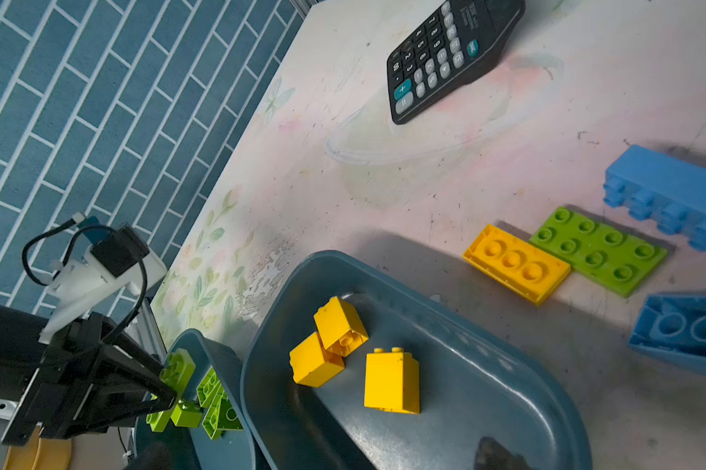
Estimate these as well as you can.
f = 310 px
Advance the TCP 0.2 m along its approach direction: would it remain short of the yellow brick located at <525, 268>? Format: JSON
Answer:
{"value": false}
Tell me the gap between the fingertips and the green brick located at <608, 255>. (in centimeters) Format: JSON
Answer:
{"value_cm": 22.3}
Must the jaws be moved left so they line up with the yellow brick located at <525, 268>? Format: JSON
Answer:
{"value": false}
